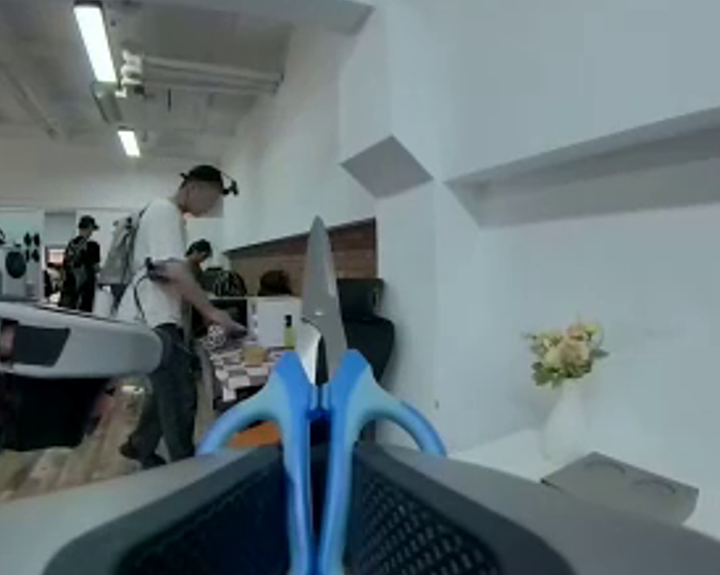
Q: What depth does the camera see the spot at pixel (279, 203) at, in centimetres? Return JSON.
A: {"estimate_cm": 324}
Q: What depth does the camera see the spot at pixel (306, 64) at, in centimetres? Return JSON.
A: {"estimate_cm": 265}
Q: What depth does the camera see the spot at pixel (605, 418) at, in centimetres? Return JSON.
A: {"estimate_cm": 96}
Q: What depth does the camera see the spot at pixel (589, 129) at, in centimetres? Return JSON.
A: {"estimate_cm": 80}
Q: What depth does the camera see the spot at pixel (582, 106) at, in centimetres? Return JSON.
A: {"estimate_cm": 81}
